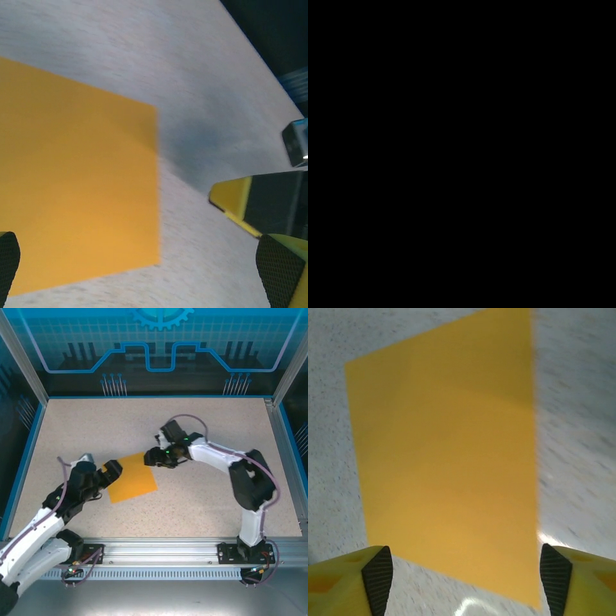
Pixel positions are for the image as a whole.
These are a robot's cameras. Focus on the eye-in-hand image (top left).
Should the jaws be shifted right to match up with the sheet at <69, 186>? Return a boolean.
False
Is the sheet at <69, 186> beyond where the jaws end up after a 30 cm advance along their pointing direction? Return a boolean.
False
